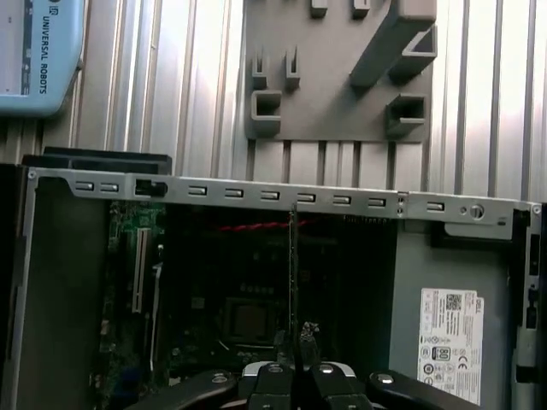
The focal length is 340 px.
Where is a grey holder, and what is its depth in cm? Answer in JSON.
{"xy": [265, 102], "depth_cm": 35.1}
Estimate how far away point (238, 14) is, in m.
0.383
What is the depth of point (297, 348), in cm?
13.8
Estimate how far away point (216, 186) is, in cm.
20.6
